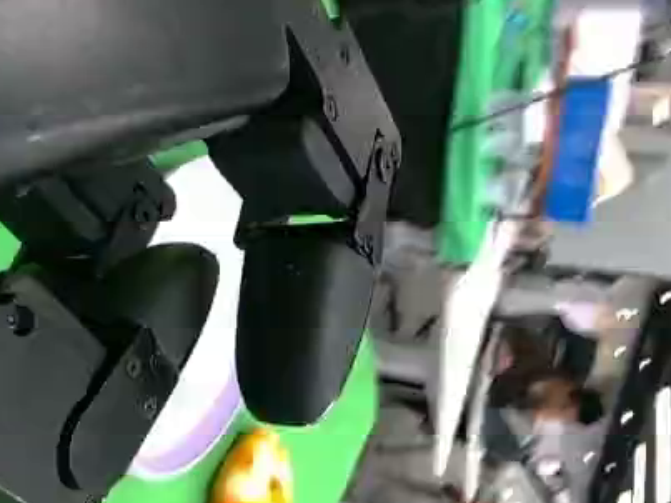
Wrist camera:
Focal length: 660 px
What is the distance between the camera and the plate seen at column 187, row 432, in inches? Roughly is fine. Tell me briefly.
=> The depth of the plate seen at column 187, row 432 is 17 inches.
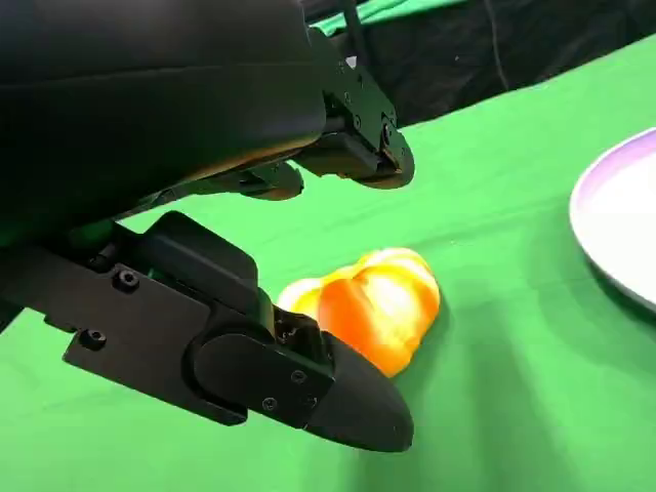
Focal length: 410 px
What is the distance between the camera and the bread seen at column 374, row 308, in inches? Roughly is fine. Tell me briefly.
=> The depth of the bread seen at column 374, row 308 is 8 inches.
